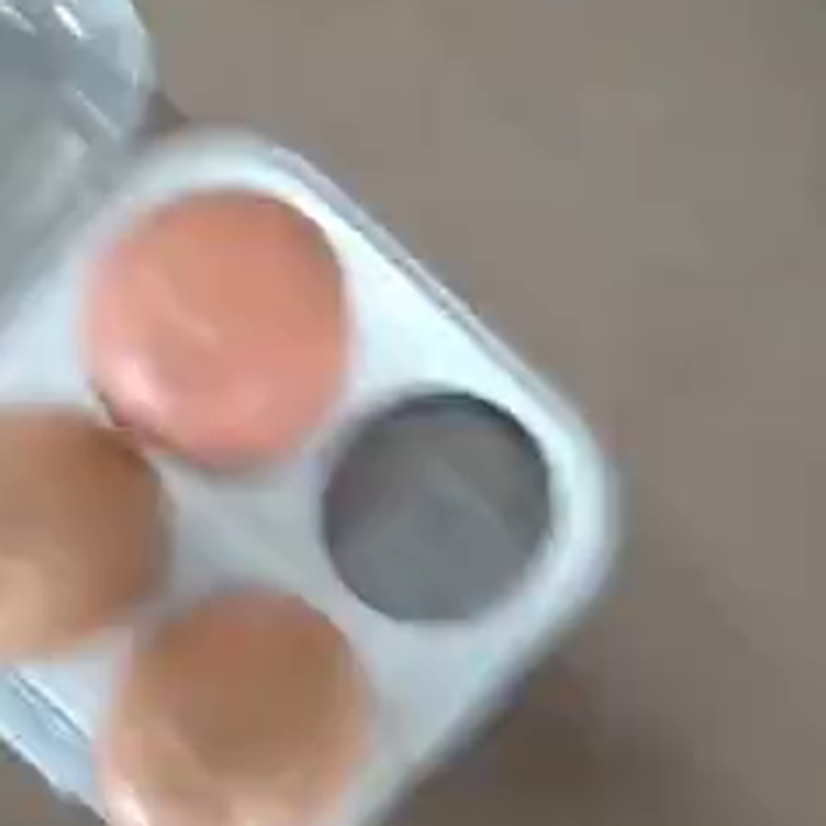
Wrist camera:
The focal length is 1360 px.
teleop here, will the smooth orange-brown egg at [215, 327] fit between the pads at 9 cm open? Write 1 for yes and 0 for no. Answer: 1
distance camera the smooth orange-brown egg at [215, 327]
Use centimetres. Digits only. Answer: 19.4
